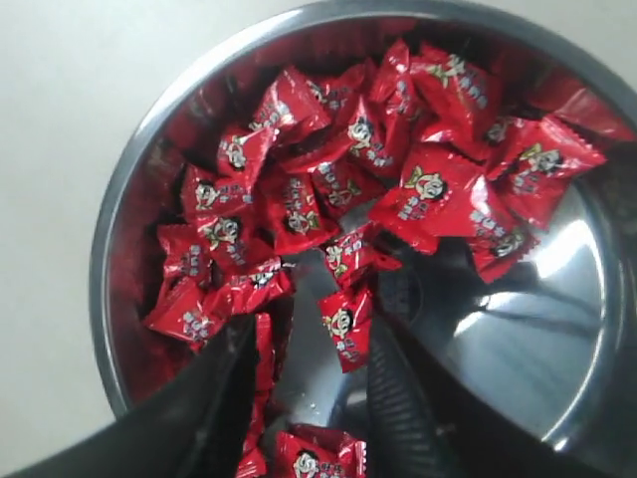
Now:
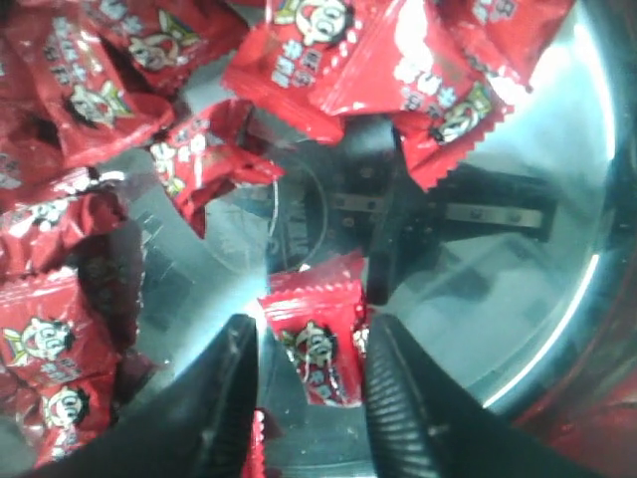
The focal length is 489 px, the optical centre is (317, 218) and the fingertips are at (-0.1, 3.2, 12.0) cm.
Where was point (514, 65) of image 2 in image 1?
[537, 218]
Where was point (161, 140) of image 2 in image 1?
[333, 244]
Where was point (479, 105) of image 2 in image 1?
[518, 237]
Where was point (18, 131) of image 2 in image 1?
[252, 233]
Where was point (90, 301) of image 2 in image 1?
[271, 338]
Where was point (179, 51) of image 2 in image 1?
[351, 198]
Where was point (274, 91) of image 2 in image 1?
[398, 221]
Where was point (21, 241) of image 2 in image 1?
[242, 293]
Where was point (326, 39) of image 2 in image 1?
[432, 197]
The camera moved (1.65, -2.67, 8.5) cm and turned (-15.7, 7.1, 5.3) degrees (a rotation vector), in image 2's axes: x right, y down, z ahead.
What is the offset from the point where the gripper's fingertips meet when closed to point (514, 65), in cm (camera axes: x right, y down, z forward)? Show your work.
Match in image 1: (537, 218)
Lens distortion: small
Corrected for the turn = (537, 218) rotated by (15.7, -7.1, -5.3) degrees = (468, 66)
Disparity in x = 468 - 514 = -46 px
Pixels from centre = 468 - 317 = 151 px
Depth = (focal length * move right - pixels from centre * move ahead) / disparity = (489 * 1.65 - 151 * 8.5) / (-46) = (806.85 - 1283.5) / (-46) = -476.65 / (-46) = 10.4 cm
Right of the camera = (x - centre x) * depth / focal length = (514 - 317) * 10.4 / 489 = 4.2 cm
Down from the camera = (y - centre y) * depth / focal length = (65 - 218) * 10.4 / 489 = -3.3 cm
Offset = (right, down, depth) - fingertips = (4.2, -3.3, 10.4) - (-0.1, 3.2, 12.0) = (4.3, -6.5, -1.6) cm
Between the fingers? no
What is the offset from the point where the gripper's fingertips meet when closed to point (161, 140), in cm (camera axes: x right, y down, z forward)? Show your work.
Match in image 1: (333, 244)
Lens distortion: small
Corrected for the turn = (333, 244) rotated by (15.7, -7.1, -5.3) degrees = (268, 109)
Disparity in x = 268 - 161 = 107 px
Pixels from centre = 268 - 317 = -49 px
Depth = (focal length * move right - pixels from centre * move ahead) / disparity = (489 * 1.65 - (-49) * 8.5) / 107 = (806.85 - (-416.5)) / 107 = 1223.35 / 107 = 11.4 cm
Right of the camera = (x - centre x) * depth / focal length = (161 - 317) * 11.4 / 489 = -3.6 cm
Down from the camera = (y - centre y) * depth / focal length = (140 - 218) * 11.4 / 489 = -1.8 cm
Offset = (right, down, depth) - fingertips = (-3.6, -1.8, 11.4) - (-0.1, 3.2, 12.0) = (-3.5, -5.0, -0.6) cm
Between the fingers? no
